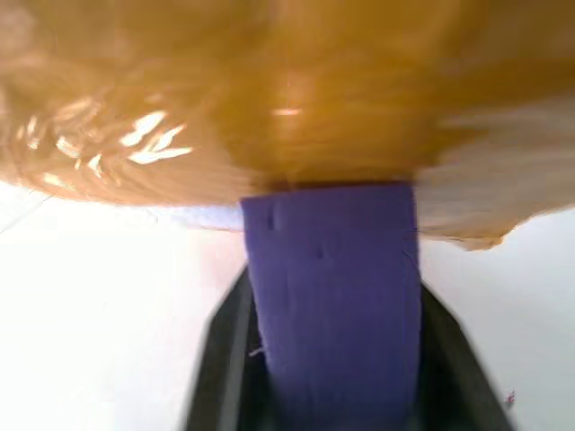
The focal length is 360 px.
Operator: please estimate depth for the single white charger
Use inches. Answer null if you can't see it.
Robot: null
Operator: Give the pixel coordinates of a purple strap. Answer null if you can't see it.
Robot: (331, 297)
